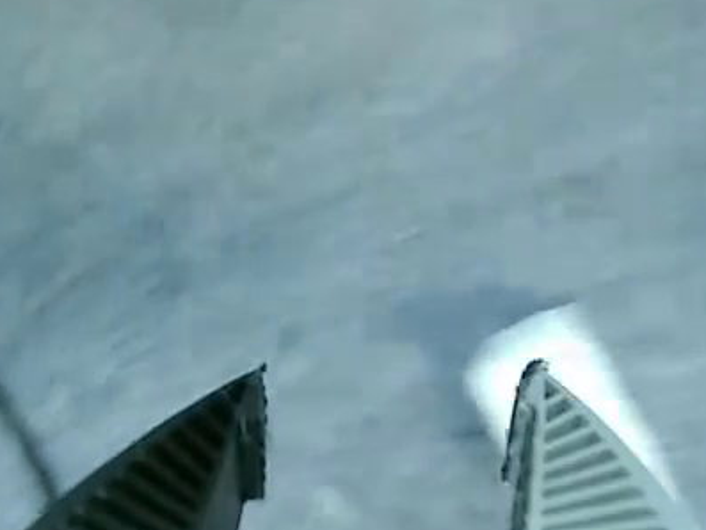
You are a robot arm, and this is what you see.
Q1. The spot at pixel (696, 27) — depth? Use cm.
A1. 17 cm

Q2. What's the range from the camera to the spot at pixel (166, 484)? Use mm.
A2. 102 mm

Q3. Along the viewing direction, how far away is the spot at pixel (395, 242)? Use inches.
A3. 7 in

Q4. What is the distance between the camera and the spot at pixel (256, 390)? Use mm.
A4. 127 mm

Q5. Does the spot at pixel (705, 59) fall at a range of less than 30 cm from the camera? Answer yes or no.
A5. yes

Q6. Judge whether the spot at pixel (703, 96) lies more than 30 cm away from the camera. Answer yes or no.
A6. no

